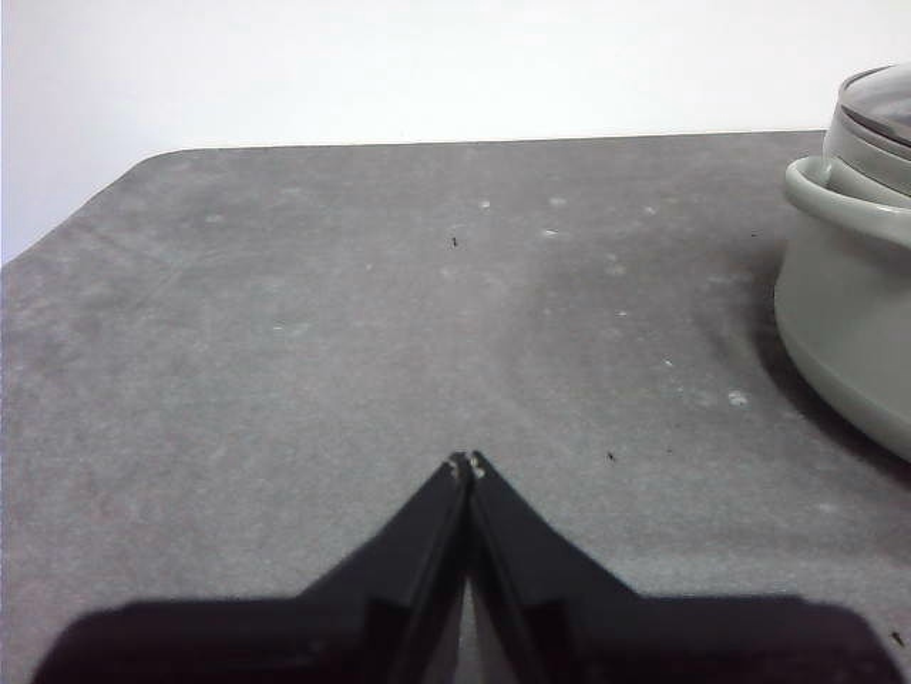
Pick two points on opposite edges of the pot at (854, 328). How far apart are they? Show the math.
Real size ≈ 16.7 cm
Edge pixels: (842, 83), (842, 416)
Size in pixels = 416 - 83 = 333 px
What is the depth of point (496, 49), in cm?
69.7
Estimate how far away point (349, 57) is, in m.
0.693
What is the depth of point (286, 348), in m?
0.394
